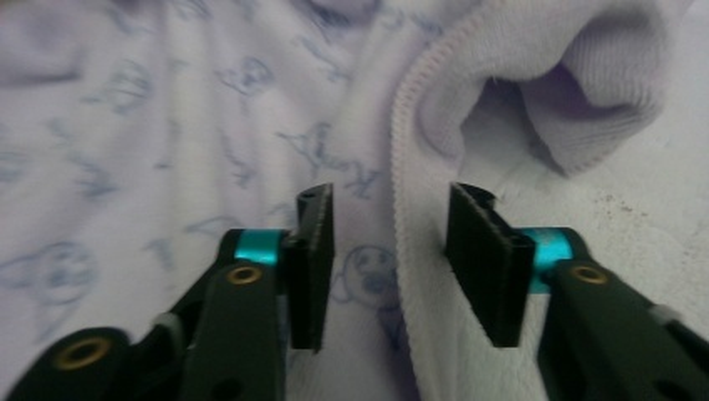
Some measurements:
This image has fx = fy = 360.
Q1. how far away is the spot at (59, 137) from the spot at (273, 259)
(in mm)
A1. Approx. 155 millimeters.

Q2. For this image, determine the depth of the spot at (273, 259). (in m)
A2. Approx. 0.079 meters.

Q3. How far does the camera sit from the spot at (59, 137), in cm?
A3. Approx. 16.8 centimeters.

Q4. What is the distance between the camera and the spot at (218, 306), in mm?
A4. Approx. 66 millimeters.

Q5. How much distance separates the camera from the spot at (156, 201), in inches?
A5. Approx. 6.2 inches.

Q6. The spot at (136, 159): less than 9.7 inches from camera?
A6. Yes.

